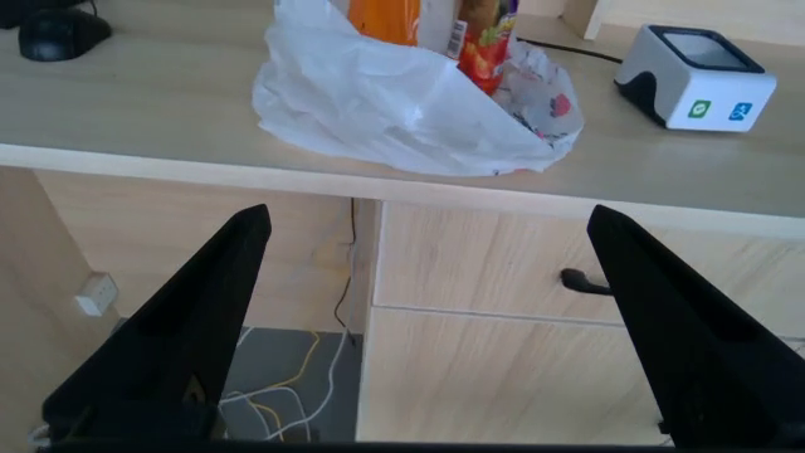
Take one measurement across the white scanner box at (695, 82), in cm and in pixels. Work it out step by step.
True span ≈ 14.2 cm
Opposite edges: (632, 44), (756, 120)
Apparent span = √((756 - 632)² + (120 - 44)²) = 145 px
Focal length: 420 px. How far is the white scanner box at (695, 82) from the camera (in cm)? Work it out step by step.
Depth = focal length · true span / apparent span = 420 · 14.2 / 145 = 41.1 cm
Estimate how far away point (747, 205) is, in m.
0.330
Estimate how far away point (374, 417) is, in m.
0.572
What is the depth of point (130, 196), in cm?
89.1
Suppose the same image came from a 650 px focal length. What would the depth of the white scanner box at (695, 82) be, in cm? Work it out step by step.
Depth = focal length · true span / apparent span = 650 · 14.2 / 145 = 63.7 cm
